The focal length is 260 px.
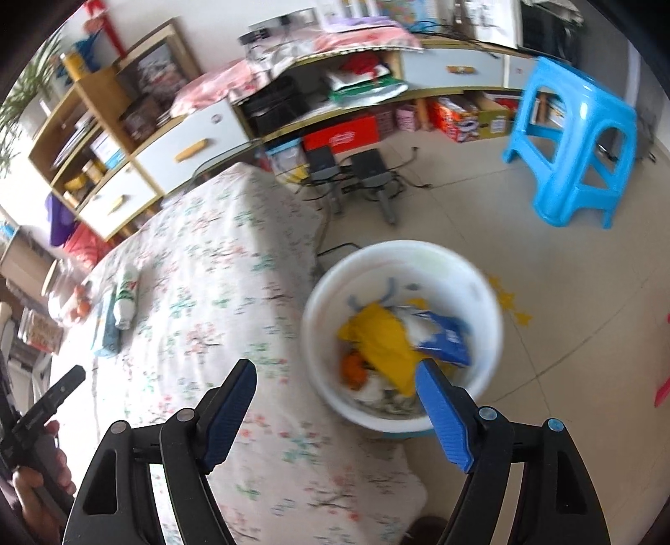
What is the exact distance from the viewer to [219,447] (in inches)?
2.55

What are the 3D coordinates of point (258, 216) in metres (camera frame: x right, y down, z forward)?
(-0.107, -0.107, 0.332)

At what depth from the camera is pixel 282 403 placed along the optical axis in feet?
0.660

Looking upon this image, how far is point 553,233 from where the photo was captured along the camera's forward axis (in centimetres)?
53.2

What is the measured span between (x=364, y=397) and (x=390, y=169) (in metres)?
0.751

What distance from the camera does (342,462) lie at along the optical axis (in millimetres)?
179

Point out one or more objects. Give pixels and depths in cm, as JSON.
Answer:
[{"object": "white bin", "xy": [482, 285], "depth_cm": 21.4}]

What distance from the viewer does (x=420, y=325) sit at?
28.4cm

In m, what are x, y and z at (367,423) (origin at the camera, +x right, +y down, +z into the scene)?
(0.025, 0.105, 0.193)

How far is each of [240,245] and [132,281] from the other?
210 mm

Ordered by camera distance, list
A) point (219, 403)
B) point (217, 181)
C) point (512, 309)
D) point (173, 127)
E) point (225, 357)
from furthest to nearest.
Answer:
point (173, 127), point (512, 309), point (217, 181), point (225, 357), point (219, 403)

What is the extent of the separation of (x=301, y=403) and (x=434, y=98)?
42.10 inches

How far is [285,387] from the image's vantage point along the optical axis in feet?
0.682

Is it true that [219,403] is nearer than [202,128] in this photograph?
Yes

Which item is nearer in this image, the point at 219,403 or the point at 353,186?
the point at 219,403

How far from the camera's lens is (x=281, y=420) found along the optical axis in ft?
0.638

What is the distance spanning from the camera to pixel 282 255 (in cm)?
31.9

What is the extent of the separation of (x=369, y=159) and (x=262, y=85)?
0.394 metres
